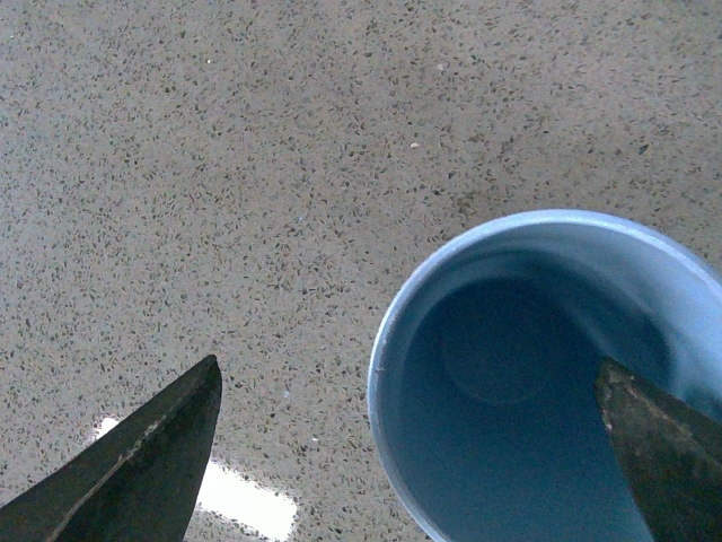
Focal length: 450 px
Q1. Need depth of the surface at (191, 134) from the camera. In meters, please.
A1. 0.233 m

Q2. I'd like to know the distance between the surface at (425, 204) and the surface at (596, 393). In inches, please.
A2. 4.8 in

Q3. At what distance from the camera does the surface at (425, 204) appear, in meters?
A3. 0.205 m

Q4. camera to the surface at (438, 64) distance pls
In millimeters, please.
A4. 212 mm

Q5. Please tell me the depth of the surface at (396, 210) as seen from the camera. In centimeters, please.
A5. 20.8 cm

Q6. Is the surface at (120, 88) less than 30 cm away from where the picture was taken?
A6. yes

